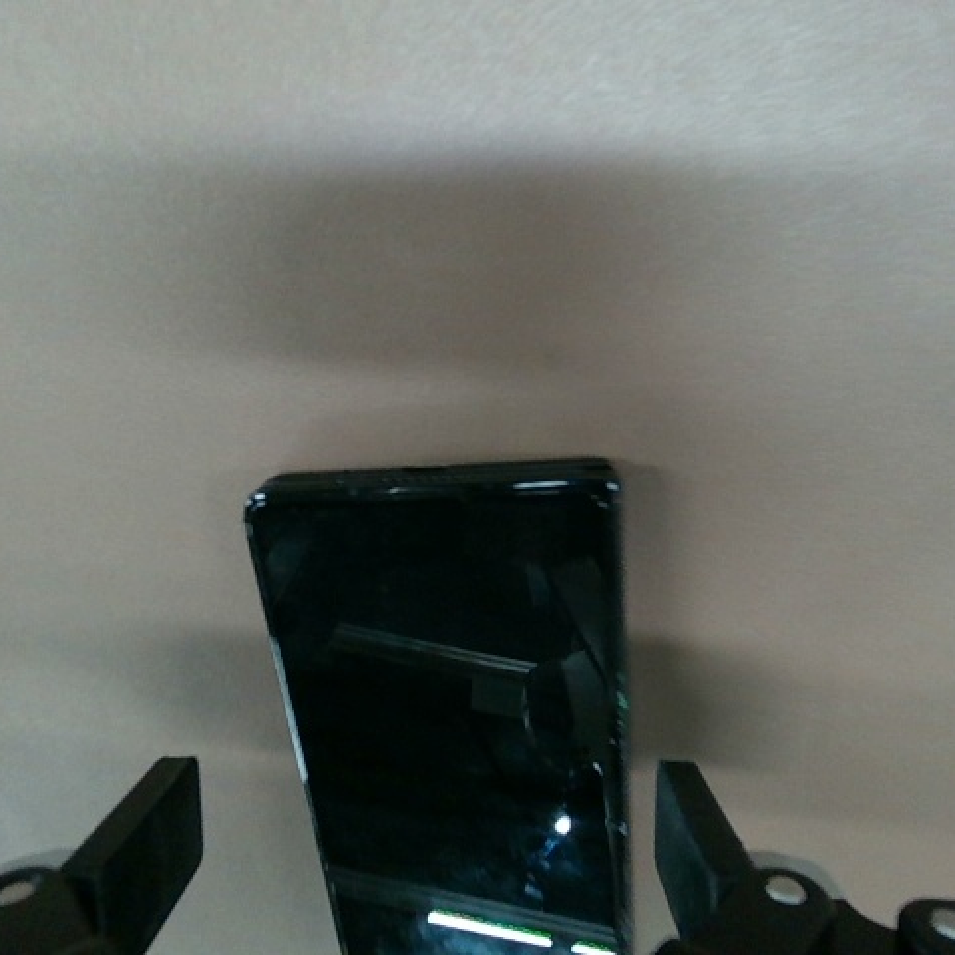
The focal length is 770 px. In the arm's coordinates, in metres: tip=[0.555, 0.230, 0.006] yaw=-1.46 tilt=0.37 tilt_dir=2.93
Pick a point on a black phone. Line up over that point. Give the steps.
Black phone: at (442, 601)
Going straight down, the gripper lands at: (429, 777)
Error right in the image ≈ 0.005 m
Error up in the image ≈ 0.045 m
Image right, in the arm's axes = (cos(yaw), sin(yaw)) = (cos(-1.46), sin(-1.46)) = (0.111, -0.994)
Image up, in the arm's axes = (-sin(yaw), cos(yaw)) = (0.994, 0.111)
Move = error right × image right + error up × image up = 0.005 × (0.111, -0.994) + 0.045 × (0.994, 0.111) = (0.045, 0.000) m
Goal = tip + move = (0.555, 0.230) + (0.045, 0.000) = (0.600, 0.230) m
Length of the move = √(0.045² + 0.000²) = 0.045 m
Lined up before moving (within 0.02 m)? 0.045 ≥ 0.02, so no
